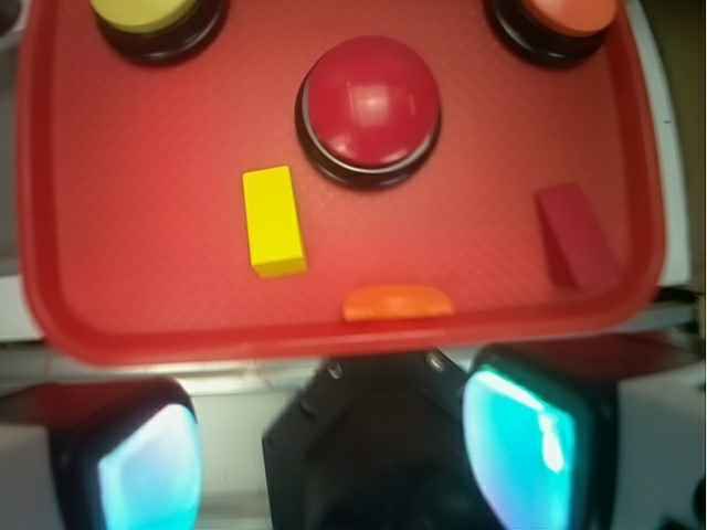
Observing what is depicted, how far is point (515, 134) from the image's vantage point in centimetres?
22.6

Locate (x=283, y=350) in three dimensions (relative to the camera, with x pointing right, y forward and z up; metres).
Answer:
(-0.031, 0.212, -0.047)

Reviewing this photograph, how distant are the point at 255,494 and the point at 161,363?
10.4 centimetres

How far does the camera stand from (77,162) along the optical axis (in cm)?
22.7

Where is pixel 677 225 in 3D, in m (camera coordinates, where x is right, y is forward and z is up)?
(0.243, 0.236, 0.032)

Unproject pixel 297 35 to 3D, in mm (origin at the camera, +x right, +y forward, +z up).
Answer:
(-24, 226, 150)

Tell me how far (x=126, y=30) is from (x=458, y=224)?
0.772 ft

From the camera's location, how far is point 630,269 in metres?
0.22

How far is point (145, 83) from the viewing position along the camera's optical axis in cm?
22.7

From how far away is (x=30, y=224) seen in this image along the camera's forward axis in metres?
0.21

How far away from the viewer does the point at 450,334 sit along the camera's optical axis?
211 mm

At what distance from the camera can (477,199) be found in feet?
0.74

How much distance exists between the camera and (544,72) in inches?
8.87

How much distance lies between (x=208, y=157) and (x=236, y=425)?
6.71 inches

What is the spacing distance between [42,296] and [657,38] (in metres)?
0.46

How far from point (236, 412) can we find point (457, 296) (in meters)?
0.16

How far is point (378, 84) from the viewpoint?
19.1 cm

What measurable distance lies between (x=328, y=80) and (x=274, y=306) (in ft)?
0.44
